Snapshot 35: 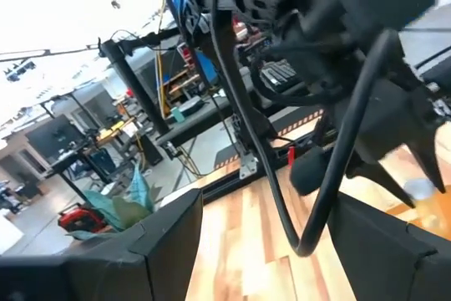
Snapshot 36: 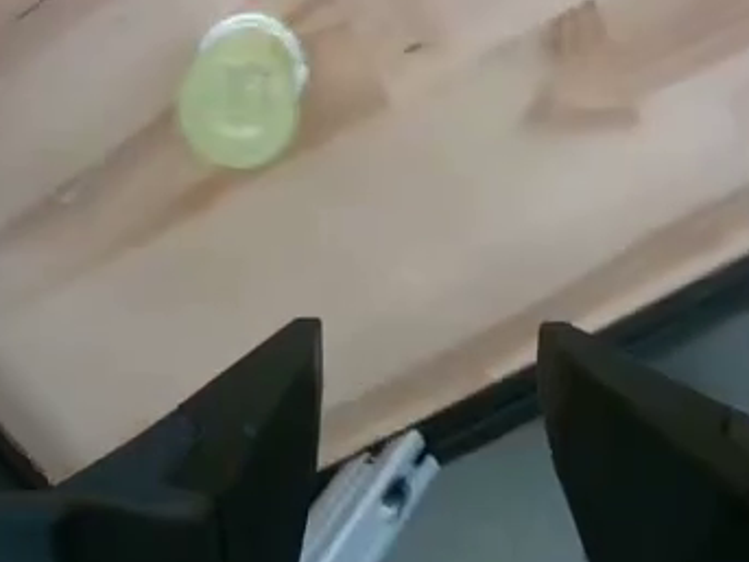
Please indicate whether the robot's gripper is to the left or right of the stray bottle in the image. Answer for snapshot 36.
Right
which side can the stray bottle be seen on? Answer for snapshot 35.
Right
